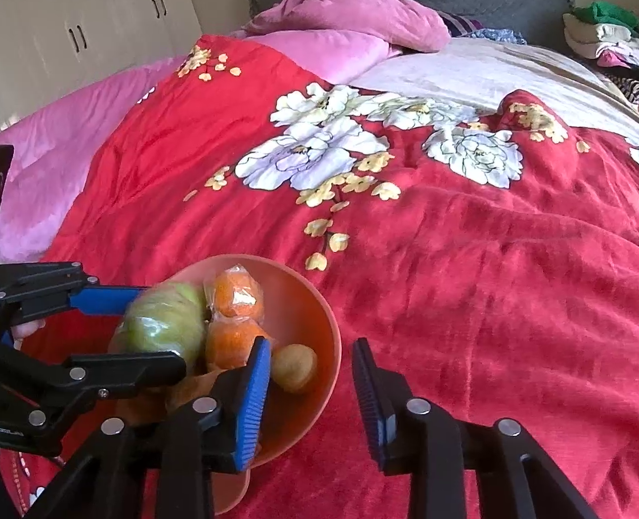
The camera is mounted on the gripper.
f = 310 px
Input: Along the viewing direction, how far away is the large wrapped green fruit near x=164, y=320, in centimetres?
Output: The camera is 13.4cm from the large wrapped green fruit near x=164, y=320.
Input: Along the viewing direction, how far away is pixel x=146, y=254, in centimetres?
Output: The camera is 24.6cm from pixel x=146, y=254.
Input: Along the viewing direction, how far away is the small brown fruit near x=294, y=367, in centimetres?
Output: The camera is 14.0cm from the small brown fruit near x=294, y=367.
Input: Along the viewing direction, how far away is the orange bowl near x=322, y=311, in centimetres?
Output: The camera is 16.0cm from the orange bowl near x=322, y=311.
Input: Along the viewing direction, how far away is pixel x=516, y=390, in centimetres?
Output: The camera is 11.7cm from pixel x=516, y=390.
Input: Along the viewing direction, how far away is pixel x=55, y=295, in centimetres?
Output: The camera is 13.1cm from pixel x=55, y=295.
